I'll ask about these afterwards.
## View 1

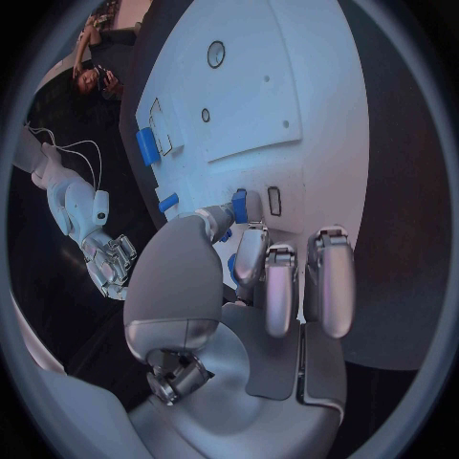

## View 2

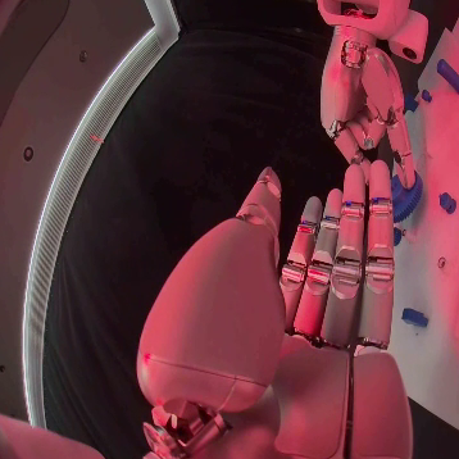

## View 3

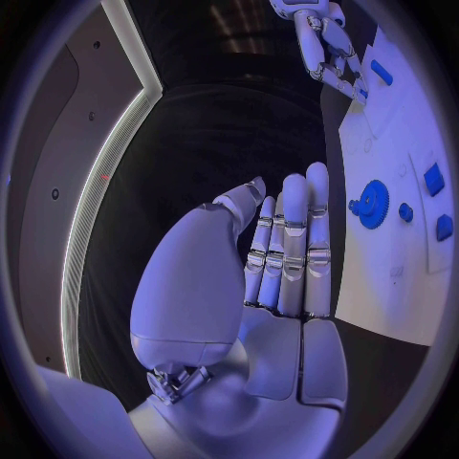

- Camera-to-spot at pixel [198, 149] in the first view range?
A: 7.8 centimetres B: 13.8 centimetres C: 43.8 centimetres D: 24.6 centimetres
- B
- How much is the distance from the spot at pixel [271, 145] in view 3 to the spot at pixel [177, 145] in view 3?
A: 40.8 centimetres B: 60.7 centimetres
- B
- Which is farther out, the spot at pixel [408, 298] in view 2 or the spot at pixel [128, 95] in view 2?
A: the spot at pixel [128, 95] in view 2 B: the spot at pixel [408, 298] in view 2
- A
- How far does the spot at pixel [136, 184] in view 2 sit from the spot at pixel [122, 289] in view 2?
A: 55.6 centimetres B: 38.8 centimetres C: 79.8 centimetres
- B
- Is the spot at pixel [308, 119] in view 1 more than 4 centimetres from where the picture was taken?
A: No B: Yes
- B
